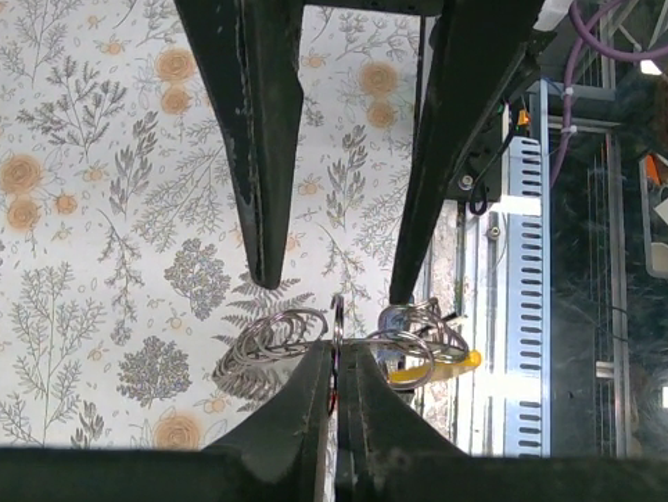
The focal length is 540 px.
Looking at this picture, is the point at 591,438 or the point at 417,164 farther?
the point at 591,438

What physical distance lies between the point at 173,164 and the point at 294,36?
40.8 centimetres

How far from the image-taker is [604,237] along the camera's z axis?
0.51 m

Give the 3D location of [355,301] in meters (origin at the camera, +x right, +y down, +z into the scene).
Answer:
(0.019, 0.046, 0.482)

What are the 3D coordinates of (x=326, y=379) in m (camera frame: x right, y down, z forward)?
(-0.002, 0.026, 0.109)

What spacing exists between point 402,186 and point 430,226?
406mm

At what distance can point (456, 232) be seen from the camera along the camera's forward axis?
50.5 centimetres

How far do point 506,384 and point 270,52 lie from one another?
0.41m

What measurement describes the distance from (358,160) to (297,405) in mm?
448

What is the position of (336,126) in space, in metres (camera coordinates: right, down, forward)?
(0.002, -0.120, 0.536)

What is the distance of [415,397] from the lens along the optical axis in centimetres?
45.6

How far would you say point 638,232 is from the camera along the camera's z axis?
0.51 metres

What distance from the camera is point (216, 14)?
0.10m

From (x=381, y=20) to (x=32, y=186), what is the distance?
383mm

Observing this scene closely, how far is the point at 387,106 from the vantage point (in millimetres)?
545

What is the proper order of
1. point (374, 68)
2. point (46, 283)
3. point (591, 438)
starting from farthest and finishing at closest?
point (374, 68), point (46, 283), point (591, 438)

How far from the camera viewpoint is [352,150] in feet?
1.73

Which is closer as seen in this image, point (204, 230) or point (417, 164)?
point (417, 164)

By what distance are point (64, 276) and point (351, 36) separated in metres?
0.36

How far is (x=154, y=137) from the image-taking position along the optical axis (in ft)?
1.73

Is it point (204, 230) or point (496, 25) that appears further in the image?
point (204, 230)

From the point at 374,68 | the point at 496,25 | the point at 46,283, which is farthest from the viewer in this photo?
the point at 374,68

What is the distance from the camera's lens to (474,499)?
0.101ft
